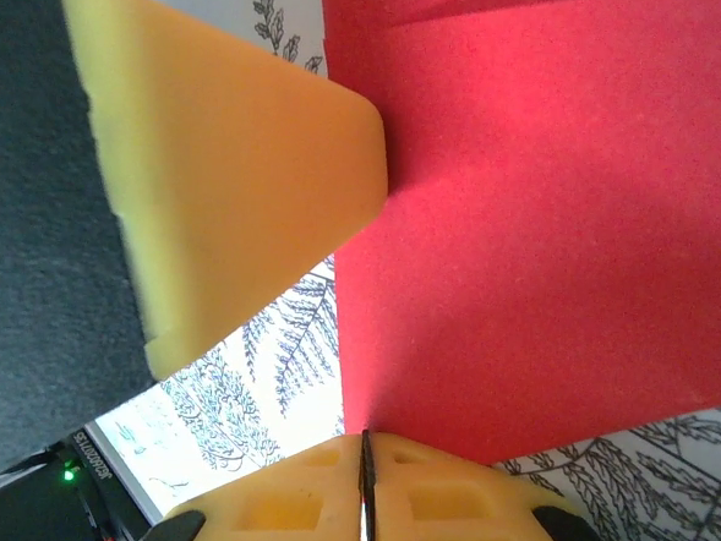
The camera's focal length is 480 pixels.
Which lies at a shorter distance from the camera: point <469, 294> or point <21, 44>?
Point <21, 44> is closer.
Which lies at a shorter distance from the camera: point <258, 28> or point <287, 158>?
Point <287, 158> is closer.
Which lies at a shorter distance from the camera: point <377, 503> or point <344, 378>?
Point <377, 503> is closer.
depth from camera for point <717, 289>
About 47 mm from the camera.
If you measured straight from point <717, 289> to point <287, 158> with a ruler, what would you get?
About 46 mm apart.
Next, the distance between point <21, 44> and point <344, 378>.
About 72 mm, straight-line.
